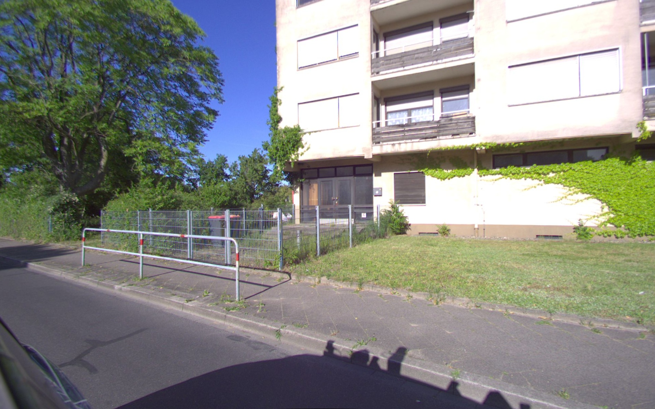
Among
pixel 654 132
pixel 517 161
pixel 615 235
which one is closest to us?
pixel 654 132

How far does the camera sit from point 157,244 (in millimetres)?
9840

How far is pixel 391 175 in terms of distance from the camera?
48.3ft

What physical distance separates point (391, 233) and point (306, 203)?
570cm

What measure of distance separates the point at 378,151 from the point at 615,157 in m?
7.80

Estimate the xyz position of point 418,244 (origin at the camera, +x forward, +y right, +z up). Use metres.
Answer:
(10.88, 3.07, -1.29)

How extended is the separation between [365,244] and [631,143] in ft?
30.4

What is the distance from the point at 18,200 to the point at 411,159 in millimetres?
18729

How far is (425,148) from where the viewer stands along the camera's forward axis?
12.8 meters

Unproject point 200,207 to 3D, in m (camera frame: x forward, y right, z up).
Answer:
(12.07, -4.32, -0.14)

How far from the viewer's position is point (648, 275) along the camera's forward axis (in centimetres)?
575

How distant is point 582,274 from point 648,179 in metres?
7.84

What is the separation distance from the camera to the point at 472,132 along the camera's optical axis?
39.8 feet

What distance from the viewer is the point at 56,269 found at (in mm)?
8698

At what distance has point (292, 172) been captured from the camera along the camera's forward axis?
1645cm

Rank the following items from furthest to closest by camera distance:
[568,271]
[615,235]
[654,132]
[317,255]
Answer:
[615,235] → [654,132] → [317,255] → [568,271]

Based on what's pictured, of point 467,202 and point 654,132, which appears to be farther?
point 467,202

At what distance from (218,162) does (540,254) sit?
1888 inches

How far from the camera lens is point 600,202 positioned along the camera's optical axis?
11.5 m

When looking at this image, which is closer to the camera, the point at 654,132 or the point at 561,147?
the point at 654,132

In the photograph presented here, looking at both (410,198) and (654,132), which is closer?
(654,132)

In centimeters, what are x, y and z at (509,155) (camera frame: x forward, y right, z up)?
(1283, 704, 176)

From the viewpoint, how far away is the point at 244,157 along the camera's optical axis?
4841 centimetres
